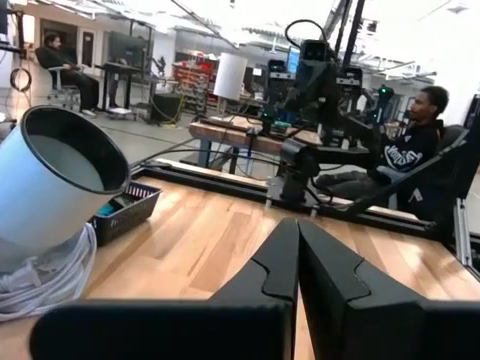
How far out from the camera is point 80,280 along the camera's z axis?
39.0 centimetres

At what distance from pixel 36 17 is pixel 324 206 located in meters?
4.662

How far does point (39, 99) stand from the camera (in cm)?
424.0

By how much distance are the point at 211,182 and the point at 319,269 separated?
28.98 inches

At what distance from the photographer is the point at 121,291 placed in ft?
1.326

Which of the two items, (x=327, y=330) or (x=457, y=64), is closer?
(x=327, y=330)

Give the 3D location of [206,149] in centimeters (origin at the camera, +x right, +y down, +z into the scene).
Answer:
(-18.4, -17.2, 186.4)

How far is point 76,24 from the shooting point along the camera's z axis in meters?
4.519

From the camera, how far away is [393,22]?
4044 mm

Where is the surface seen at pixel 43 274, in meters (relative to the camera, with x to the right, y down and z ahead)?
(-0.210, 0.102, 0.365)

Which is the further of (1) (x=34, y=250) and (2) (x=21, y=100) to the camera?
(2) (x=21, y=100)

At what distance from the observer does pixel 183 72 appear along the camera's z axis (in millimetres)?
4918

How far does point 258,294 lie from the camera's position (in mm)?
61

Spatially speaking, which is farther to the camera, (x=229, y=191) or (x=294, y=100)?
(x=229, y=191)

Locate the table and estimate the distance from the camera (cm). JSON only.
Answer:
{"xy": [187, 240], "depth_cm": 54.6}

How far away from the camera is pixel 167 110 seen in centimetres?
499.5

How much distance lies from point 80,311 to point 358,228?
75.6 cm

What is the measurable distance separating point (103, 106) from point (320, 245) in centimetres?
530.6
